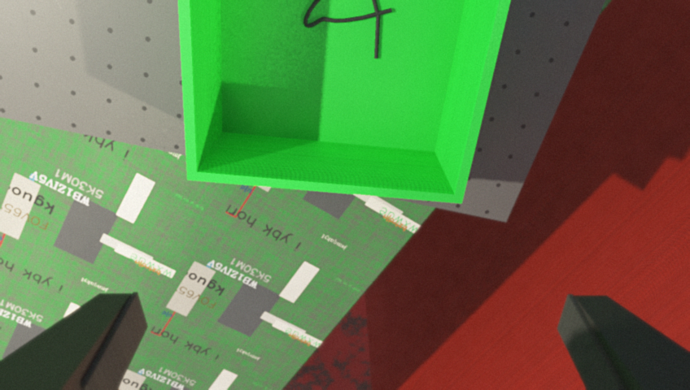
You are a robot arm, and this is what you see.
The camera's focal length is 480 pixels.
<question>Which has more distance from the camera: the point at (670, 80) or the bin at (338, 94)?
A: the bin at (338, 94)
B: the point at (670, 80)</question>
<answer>B: the point at (670, 80)</answer>
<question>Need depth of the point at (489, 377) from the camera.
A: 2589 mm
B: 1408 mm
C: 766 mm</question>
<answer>C: 766 mm</answer>
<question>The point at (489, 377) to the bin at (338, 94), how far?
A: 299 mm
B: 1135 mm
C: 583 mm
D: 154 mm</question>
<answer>C: 583 mm</answer>
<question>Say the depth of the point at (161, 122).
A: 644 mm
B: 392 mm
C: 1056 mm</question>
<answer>B: 392 mm</answer>
